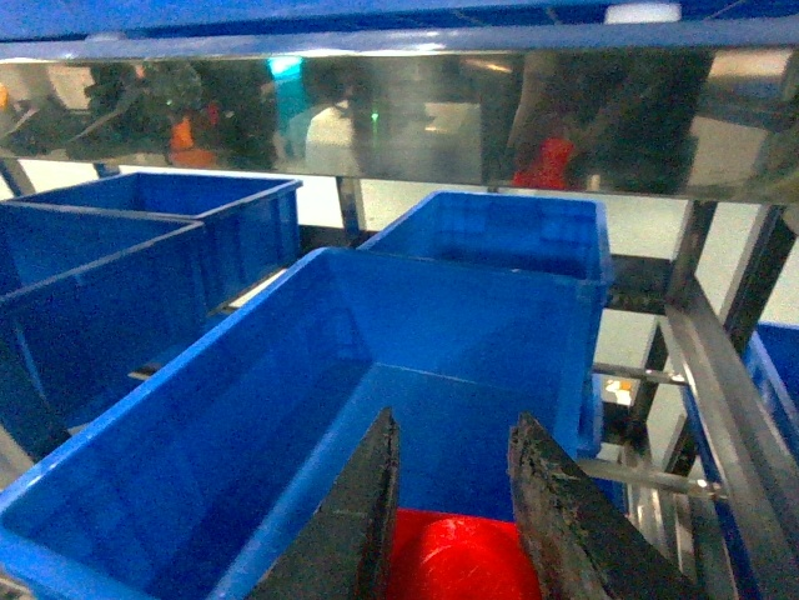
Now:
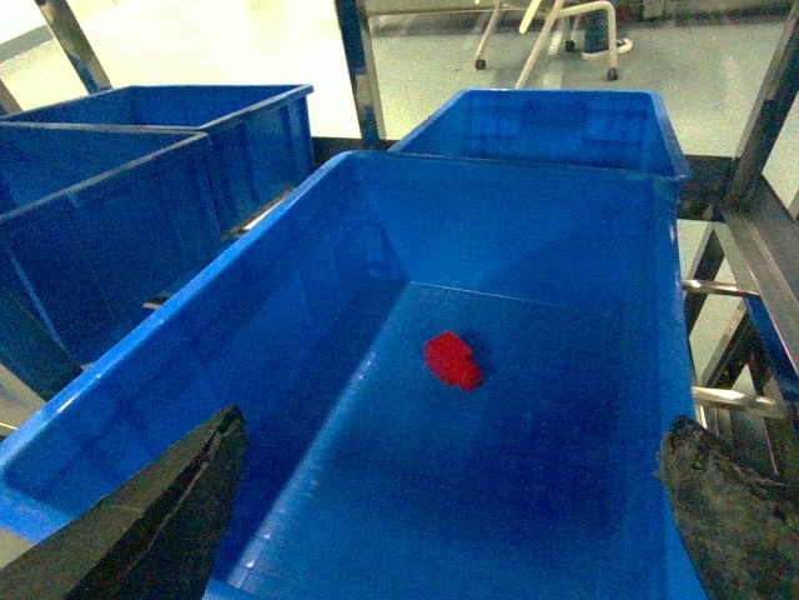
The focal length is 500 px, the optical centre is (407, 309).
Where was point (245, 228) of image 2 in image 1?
[231, 304]
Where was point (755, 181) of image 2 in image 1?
[689, 282]
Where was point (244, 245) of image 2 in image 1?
[227, 325]
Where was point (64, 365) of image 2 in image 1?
[53, 427]
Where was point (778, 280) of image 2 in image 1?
[706, 371]
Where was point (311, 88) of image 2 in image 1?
[301, 182]
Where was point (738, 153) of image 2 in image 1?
[674, 257]
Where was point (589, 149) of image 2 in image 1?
[546, 247]
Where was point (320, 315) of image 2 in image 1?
[290, 390]
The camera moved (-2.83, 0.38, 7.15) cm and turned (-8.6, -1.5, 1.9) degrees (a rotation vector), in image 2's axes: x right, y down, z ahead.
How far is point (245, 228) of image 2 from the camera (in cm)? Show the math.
In image 1: (231, 304)
Lens distortion: small
Corrected for the turn = (231, 304) rotated by (8.6, 1.5, -1.9) degrees = (242, 234)
Shift in y = 234 - 228 = 6 px, too small to triangulate
Depth: about 85.8 cm
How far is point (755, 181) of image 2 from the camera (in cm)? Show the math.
In image 1: (689, 282)
Lens distortion: small
Corrected for the turn = (689, 282) rotated by (8.6, 1.5, -1.9) degrees = (710, 195)
Shift in x = 710 - 755 = -45 px
Pixels from centre = 710 - 407 = 303 px
Depth = (focal length * move right - pixels from centre * move ahead) / shift = (500 * (-2.83) - 303 * 7.15) / (-45) = (-1415 - 2166.45) / (-45) = -3581.45 / (-45) = 79.6 cm
